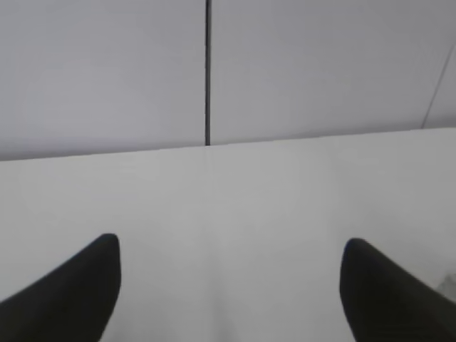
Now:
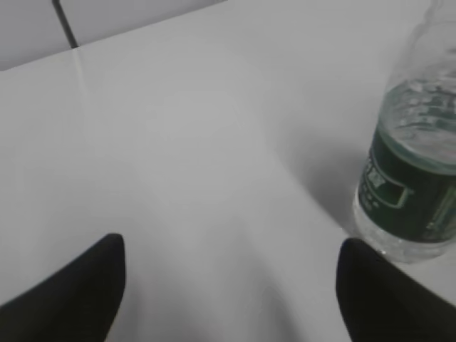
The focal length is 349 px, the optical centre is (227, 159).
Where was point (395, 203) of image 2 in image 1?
out of view
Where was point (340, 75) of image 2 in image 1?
[407, 239]
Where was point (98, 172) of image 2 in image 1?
[210, 263]
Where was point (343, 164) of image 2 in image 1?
hidden
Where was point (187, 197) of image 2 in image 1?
[271, 305]
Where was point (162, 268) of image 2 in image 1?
out of view
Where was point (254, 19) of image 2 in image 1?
[344, 166]
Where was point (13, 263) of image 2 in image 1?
[148, 315]
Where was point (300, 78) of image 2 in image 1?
[373, 231]
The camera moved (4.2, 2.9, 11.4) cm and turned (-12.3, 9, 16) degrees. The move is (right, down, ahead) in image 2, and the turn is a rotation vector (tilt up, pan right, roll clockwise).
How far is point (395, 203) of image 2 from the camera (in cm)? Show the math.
Same point in image 1: out of view, so can't triangulate
Depth by eye ≈ 17.0 cm
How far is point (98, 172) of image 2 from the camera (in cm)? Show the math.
Same point in image 1: (210, 263)
Lens distortion: small
With the camera's turn undone = (210, 263) rotated by (12.3, -9, -16) degrees = (175, 195)
Disparity in x = 175 - 98 = 77 px
Pixels from centre = 175 - 227 = -52 px
Depth = (focal length · move right - pixels from centre · move ahead) / disparity = (349 · 4.2 - (-52) · 11.4) / 77 = (1465.8 - (-592.8)) / 77 = 2058.6 / 77 = 26.7 cm
